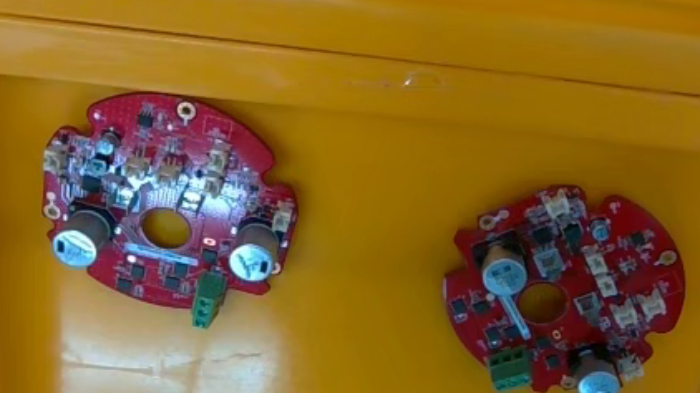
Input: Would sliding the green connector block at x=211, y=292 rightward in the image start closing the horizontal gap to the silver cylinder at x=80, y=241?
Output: no
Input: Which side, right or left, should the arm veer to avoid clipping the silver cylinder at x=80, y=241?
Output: right
